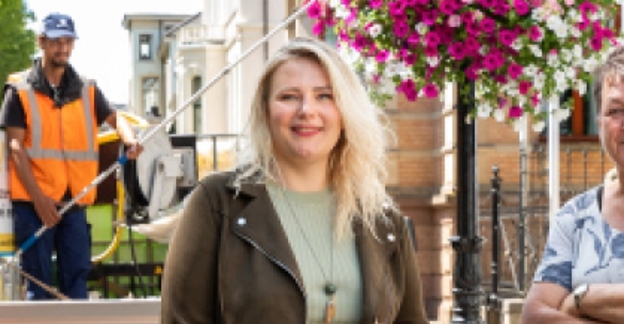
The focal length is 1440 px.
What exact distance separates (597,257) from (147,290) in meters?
6.34

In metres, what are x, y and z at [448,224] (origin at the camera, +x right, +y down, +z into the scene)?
(2.11, 0.97, 22.08)

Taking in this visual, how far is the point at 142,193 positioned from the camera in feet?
28.8

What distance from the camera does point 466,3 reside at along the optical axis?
655 centimetres

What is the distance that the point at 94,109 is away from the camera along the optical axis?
8.01 meters

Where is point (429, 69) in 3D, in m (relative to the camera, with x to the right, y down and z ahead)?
(0.55, -0.44, 6.79)

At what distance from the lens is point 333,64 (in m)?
3.18

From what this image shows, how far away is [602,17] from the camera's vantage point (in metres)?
6.79

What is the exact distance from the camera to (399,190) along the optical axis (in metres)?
24.0

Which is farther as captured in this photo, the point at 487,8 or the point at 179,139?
the point at 179,139

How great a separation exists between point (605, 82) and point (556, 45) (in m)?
3.24

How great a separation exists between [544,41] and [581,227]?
320 centimetres

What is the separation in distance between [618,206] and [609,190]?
7cm

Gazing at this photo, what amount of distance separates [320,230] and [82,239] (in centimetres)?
492

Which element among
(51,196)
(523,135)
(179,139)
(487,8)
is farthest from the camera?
(523,135)

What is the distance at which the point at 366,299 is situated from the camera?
3.10 metres

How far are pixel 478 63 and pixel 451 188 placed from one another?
15.4 m

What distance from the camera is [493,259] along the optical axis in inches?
793

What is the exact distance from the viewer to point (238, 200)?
10.1 ft

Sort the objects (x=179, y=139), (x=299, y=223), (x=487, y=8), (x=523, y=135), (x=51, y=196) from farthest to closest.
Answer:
(x=523, y=135)
(x=179, y=139)
(x=51, y=196)
(x=487, y=8)
(x=299, y=223)

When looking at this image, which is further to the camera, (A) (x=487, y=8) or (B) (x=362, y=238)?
(A) (x=487, y=8)

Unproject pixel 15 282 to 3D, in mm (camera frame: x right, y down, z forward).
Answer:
(-1620, 662, 7885)

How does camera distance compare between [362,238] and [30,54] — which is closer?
[362,238]
